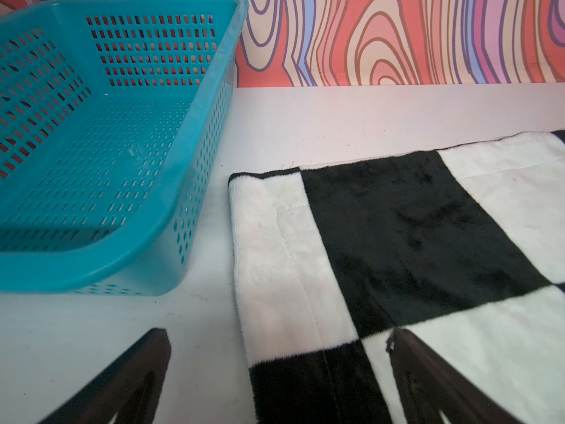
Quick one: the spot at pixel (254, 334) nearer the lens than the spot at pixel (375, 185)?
Yes.
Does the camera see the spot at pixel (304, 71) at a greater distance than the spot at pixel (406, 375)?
Yes.
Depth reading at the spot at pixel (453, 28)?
Approx. 36.7 cm.
